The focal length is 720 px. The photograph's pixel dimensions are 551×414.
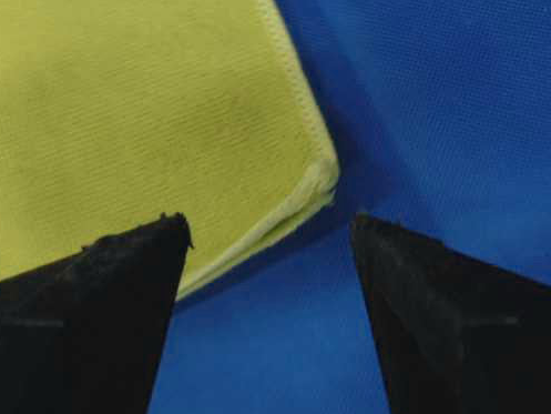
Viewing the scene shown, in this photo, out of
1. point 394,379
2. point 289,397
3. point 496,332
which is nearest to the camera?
point 496,332

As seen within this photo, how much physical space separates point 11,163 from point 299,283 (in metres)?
0.104

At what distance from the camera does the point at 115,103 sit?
244 millimetres

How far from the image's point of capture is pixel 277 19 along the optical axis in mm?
249

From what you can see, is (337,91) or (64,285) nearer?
(64,285)

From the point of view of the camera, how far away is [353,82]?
0.251 m

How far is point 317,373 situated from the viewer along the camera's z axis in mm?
232

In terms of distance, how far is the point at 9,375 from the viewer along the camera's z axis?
7.8 centimetres

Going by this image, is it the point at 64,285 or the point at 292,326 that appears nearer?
the point at 64,285

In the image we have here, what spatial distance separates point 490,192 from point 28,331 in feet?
0.617

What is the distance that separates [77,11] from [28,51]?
2.2 centimetres

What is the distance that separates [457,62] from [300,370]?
119 millimetres

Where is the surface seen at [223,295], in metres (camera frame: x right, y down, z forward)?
(-0.017, 0.029, 0.238)

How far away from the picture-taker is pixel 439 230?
0.788 ft

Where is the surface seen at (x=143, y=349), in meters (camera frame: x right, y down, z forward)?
(-0.023, 0.025, 0.126)

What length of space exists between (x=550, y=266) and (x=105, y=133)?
0.506 feet

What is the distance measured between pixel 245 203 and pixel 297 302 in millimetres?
37

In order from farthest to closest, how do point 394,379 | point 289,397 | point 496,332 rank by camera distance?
point 289,397
point 394,379
point 496,332

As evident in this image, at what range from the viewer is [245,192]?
0.239 metres

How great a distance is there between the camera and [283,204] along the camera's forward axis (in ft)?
0.769

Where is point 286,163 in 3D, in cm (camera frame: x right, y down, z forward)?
(0.4, -1.4, 24.0)

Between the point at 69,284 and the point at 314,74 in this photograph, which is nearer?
the point at 69,284

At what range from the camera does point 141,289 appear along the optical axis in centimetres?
11.7
